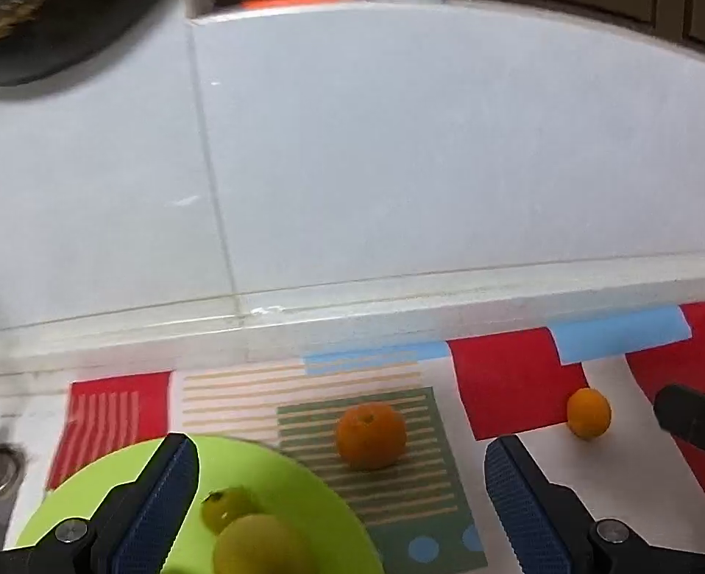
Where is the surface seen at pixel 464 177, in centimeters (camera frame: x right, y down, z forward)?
(7.4, -7.3, 28.6)

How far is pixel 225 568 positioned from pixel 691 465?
1.010ft

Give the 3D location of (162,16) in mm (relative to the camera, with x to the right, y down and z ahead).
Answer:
(-102, -150, 200)

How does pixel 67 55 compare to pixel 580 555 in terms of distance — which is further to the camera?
pixel 67 55

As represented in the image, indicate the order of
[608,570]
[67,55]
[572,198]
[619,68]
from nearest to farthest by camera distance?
[608,570]
[67,55]
[619,68]
[572,198]

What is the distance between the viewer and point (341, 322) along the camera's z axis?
0.320 metres

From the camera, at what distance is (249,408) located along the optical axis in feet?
0.967

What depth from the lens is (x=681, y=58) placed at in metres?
0.243

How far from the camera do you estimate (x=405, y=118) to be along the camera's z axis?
0.848 feet

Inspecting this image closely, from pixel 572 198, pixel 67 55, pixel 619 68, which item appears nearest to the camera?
pixel 67 55

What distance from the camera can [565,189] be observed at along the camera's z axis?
301 millimetres

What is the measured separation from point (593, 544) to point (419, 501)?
19.0cm

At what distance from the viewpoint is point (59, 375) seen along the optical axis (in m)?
0.306

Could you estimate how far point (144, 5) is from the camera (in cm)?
18.6

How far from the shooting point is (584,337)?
332 mm

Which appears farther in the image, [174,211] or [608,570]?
[174,211]

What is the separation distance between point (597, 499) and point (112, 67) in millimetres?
387

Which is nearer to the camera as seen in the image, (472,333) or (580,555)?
(580,555)

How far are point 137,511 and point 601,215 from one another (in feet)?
1.172

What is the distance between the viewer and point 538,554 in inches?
2.93

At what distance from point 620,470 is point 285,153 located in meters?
0.295

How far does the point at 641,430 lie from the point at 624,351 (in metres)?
0.078

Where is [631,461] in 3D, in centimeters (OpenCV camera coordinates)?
(19.1, 11.4, 24.8)
